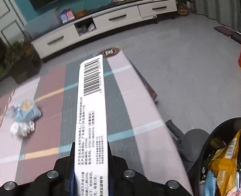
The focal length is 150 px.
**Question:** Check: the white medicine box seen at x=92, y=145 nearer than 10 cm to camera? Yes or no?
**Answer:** Yes.

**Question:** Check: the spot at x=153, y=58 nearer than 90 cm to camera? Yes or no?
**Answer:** No.

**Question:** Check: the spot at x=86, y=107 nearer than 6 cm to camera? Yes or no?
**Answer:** No.

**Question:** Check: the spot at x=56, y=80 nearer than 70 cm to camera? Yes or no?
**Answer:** Yes.

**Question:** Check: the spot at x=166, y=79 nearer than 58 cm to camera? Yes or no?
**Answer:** No.

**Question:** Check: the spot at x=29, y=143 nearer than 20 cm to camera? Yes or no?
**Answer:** No.

